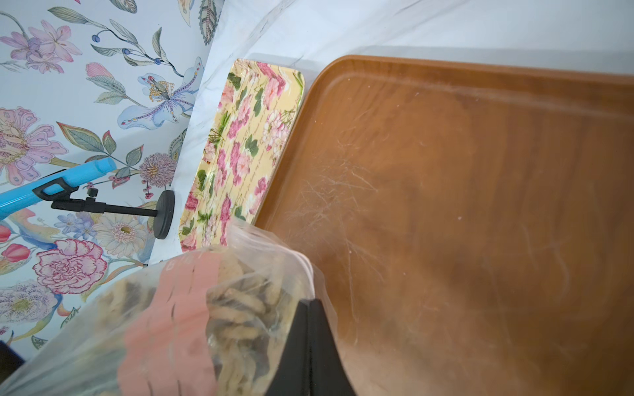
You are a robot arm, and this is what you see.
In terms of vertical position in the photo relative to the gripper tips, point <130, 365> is further down.
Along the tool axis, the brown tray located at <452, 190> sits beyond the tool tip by 3.8 cm.
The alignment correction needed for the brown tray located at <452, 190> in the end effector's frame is 7.2 cm to the right and 3.7 cm up.
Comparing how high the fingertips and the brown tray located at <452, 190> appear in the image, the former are lower.
